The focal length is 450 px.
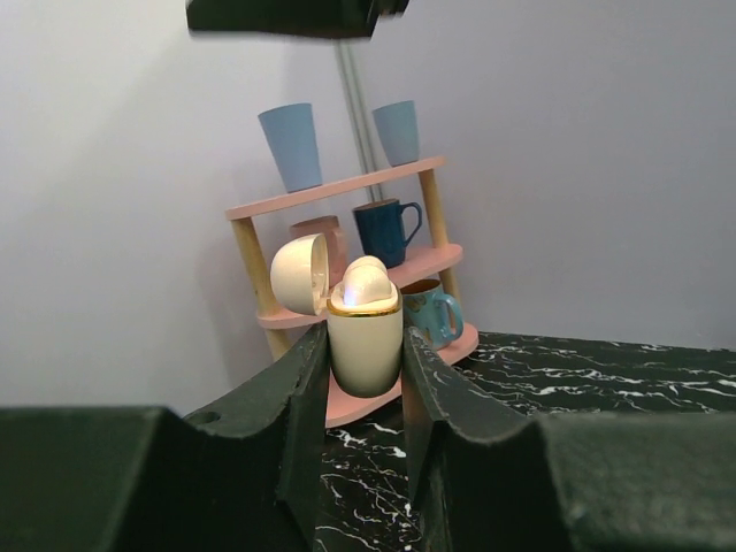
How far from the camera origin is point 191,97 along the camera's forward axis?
0.735 m

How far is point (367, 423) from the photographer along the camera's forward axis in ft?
2.259

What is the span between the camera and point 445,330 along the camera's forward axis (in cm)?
79.8

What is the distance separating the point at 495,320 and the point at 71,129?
32.22 inches

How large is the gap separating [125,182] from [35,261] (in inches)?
6.47

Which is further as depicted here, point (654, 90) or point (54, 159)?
point (654, 90)

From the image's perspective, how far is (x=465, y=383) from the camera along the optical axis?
95 millimetres

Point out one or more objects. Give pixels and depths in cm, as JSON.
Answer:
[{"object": "white earbud", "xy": [368, 280], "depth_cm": 12.6}, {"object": "case", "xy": [366, 346], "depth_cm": 12.3}]

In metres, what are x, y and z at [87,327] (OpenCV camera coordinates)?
(-0.399, 0.066, 0.629)

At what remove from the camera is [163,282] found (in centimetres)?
70.9

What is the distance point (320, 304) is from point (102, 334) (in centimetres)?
63.5

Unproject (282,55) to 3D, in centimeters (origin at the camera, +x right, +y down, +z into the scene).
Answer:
(-17.1, -43.9, 87.1)

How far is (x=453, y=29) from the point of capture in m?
0.821

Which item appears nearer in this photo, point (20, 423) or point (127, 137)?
point (20, 423)

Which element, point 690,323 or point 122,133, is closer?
point 122,133

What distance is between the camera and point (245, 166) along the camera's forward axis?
0.814 m

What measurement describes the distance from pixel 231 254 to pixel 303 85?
386 mm

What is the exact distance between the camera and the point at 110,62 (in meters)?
0.644
